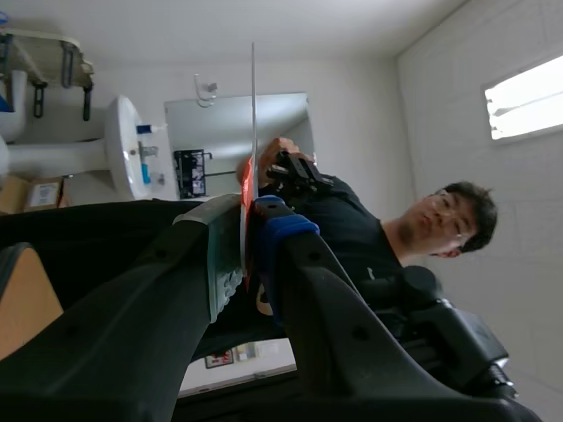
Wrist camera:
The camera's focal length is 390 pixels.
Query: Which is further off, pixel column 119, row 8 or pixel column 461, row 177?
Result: pixel column 461, row 177
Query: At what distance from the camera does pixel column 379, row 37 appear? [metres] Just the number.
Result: 2.14
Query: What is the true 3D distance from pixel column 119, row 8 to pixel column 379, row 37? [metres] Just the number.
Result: 1.34
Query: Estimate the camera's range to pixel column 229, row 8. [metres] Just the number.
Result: 1.70
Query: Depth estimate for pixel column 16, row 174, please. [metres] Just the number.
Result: 1.87
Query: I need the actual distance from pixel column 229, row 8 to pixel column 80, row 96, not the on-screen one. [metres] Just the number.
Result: 1.01
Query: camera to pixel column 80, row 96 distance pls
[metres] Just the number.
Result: 2.14
